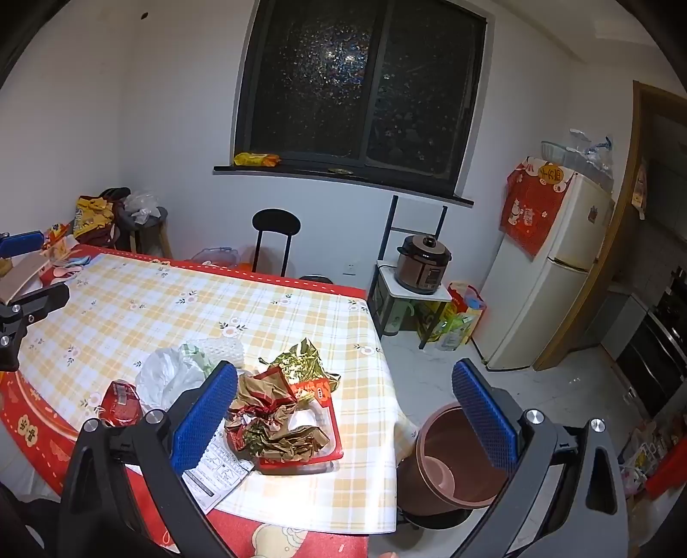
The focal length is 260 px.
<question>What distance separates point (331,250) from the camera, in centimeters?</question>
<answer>Roughly 164.6 cm.</answer>
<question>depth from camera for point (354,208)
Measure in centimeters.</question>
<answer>Roughly 150.7 cm.</answer>
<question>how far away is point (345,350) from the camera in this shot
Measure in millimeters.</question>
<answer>Roughly 575 mm.</answer>
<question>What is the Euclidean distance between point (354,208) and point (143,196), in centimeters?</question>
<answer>Roughly 124.2 cm.</answer>
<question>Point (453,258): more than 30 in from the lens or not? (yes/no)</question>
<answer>Yes.</answer>
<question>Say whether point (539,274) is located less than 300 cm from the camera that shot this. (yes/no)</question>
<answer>Yes.</answer>
